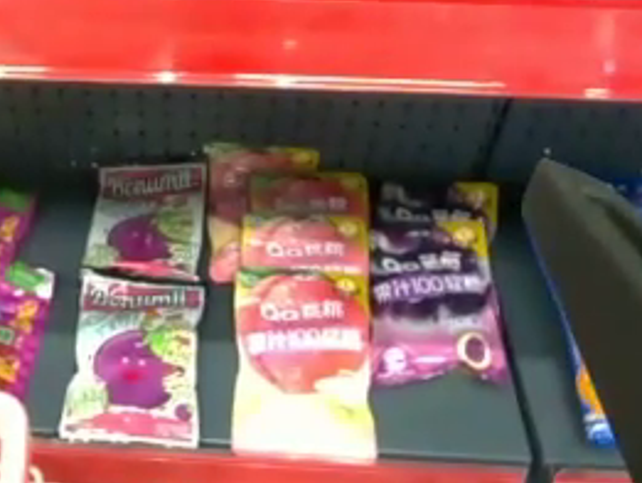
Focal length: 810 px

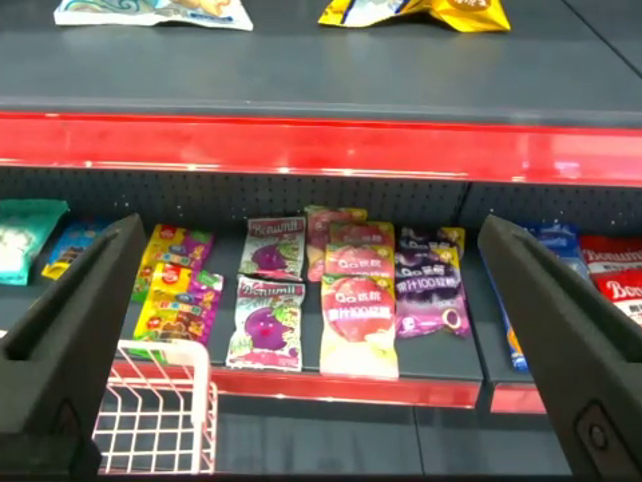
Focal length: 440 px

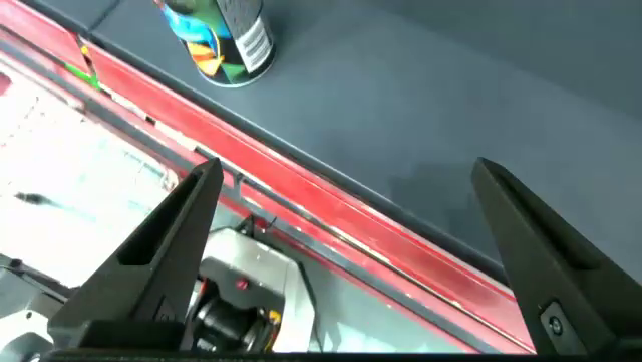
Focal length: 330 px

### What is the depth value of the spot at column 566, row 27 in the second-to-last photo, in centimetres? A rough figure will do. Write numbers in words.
Forty-five centimetres.

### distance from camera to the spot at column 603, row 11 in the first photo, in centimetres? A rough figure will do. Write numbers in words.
Thirty-three centimetres.

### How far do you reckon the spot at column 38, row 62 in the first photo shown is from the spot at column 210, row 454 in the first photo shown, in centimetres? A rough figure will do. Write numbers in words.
Forty centimetres.

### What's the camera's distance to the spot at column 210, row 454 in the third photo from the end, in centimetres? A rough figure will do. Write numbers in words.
Sixty-two centimetres.

